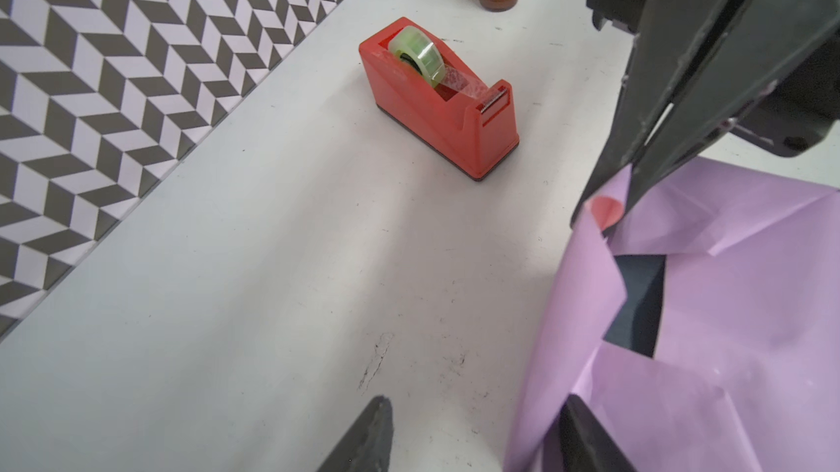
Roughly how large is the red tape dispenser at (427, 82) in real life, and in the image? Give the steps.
True size ≈ 16.5 cm
Edges: (369, 38), (513, 148)
Size in pixels = sqrt((513 - 369)^2 + (148 - 38)^2) = 181 px
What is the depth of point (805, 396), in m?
0.10
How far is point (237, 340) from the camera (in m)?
0.25
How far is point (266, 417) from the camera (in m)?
0.23
